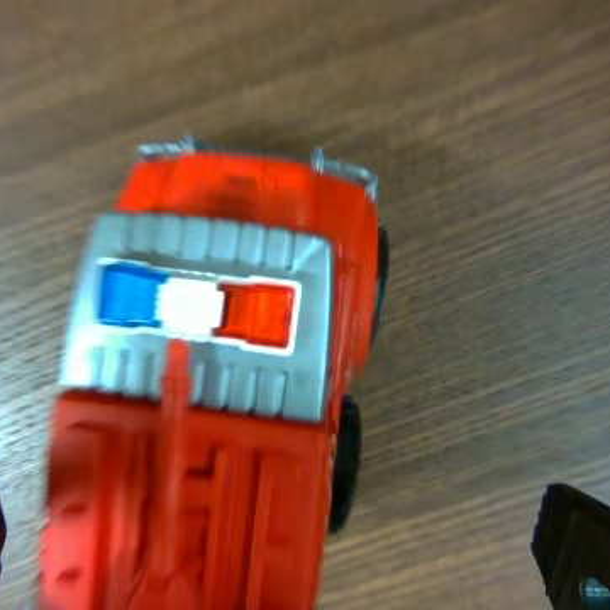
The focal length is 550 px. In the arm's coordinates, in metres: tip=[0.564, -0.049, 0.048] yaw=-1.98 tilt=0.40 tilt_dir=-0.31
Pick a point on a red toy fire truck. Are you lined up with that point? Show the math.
Red toy fire truck: at (236, 268)
Going straight down, the gripper lands at: (276, 504)
Offset right in the picture ≈ -0.006 m
Offset up in the picture ≈ 0.041 m
Picture right, in the arm's axes = (cos(yaw), sin(yaw)) = (cos(-1.98), sin(-1.98)) = (-0.398, -0.917)
Picture up, in the arm's axes = (-sin(yaw), cos(yaw)) = (0.917, -0.398)
Move = offset right * picture right + offset up * picture up = -0.006 * (-0.398, -0.917) + 0.041 * (0.917, -0.398) = (0.040, -0.011) m
Target = tip + move = (0.564, -0.049) + (0.040, -0.011) = (0.604, -0.060) m
Distance to move = sqrt(0.040^2 + (-0.011)^2) = 0.041 m
Lined up (within 0.02 m)? 0.041 >= 0.02, so no
